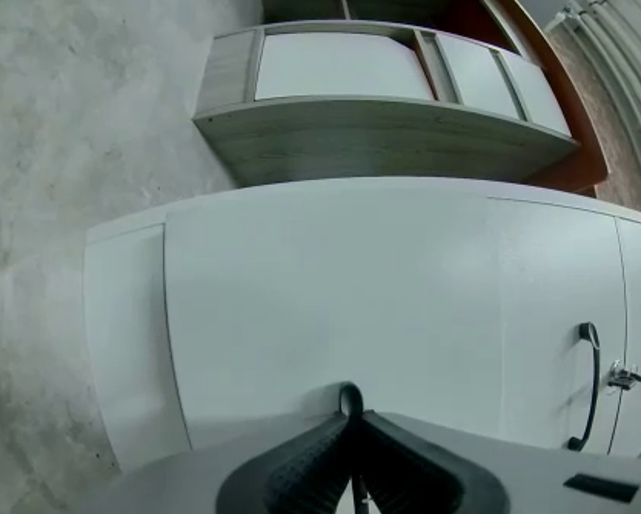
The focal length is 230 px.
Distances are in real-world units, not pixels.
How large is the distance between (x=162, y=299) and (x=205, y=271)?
3.4 centimetres

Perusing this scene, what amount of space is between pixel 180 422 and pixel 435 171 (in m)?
0.599

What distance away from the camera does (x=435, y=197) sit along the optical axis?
128mm

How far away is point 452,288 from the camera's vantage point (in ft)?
0.386

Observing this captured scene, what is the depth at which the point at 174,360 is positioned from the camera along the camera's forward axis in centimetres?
11.5

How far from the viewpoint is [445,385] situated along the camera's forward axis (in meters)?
0.107

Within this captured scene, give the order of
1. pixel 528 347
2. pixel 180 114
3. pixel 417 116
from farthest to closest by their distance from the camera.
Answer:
pixel 417 116, pixel 180 114, pixel 528 347

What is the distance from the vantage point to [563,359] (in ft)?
0.338

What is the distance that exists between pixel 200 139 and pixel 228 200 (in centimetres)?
28.5

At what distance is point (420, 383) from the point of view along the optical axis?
0.108 metres

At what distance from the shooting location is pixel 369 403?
10.6 centimetres

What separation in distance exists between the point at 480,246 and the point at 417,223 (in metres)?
0.043

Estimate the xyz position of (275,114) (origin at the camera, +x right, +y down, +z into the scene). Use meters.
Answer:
(-0.068, -0.209, 0.326)

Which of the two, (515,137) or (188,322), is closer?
(188,322)

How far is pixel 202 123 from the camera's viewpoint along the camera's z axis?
0.322 meters

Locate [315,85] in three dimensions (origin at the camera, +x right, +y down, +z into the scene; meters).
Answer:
(-0.013, -0.251, 0.314)

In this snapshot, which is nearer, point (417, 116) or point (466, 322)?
point (466, 322)
